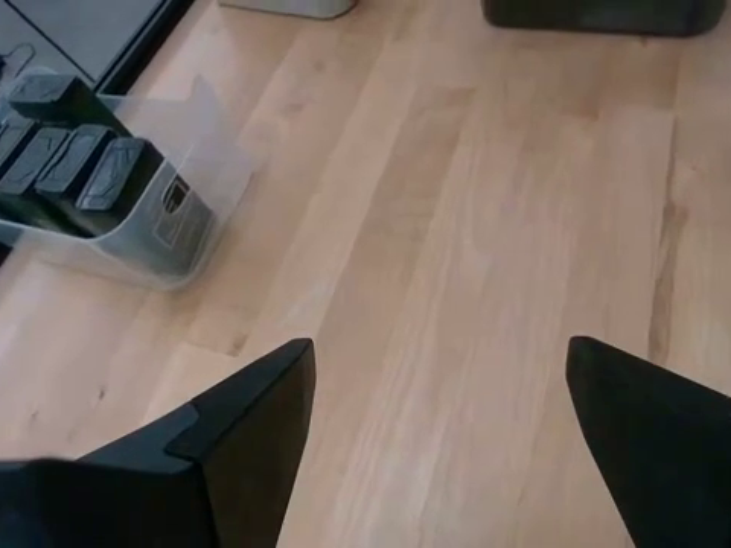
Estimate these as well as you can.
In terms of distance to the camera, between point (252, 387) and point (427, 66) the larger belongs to point (427, 66).
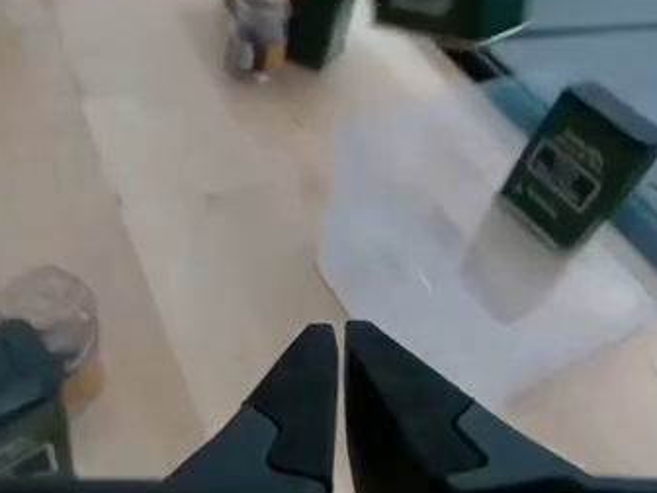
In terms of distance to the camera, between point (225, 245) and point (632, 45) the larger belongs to point (632, 45).
